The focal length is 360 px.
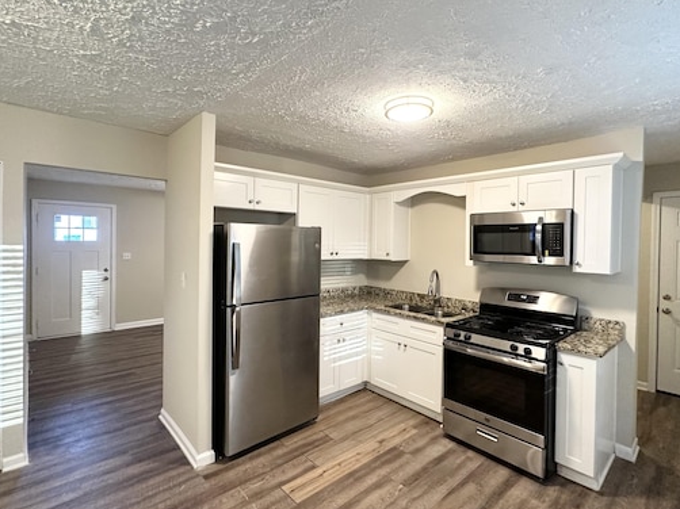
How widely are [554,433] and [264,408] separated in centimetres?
202

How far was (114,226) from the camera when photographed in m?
6.02

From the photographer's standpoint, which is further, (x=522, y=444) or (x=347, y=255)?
(x=347, y=255)

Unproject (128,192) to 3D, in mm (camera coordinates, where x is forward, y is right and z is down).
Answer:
(6137, -3599, -1060)

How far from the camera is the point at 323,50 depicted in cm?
160

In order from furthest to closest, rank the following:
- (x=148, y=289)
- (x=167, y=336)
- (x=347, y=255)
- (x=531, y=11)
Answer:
(x=148, y=289), (x=347, y=255), (x=167, y=336), (x=531, y=11)

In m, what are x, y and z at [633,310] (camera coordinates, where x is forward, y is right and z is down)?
(2.60, 2.15, 0.41)

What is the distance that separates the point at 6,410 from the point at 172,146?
7.00ft

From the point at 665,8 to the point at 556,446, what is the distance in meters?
2.45

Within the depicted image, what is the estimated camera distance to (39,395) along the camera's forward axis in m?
3.59

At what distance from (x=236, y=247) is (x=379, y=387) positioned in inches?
83.6

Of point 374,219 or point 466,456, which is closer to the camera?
point 466,456

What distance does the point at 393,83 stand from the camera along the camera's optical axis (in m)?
1.91

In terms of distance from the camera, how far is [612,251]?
248 centimetres

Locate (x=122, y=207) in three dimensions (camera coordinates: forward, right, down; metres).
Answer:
(6.10, -3.66, -0.80)

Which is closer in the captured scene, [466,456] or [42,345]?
[466,456]

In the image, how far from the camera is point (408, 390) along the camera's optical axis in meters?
3.32

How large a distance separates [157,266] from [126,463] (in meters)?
4.53

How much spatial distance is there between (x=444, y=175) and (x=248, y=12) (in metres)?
2.79

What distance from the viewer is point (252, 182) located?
3116 mm

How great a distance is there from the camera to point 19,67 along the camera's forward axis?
1816mm

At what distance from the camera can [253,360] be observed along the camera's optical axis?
2.65 m

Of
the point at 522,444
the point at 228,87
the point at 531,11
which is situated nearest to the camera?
the point at 531,11
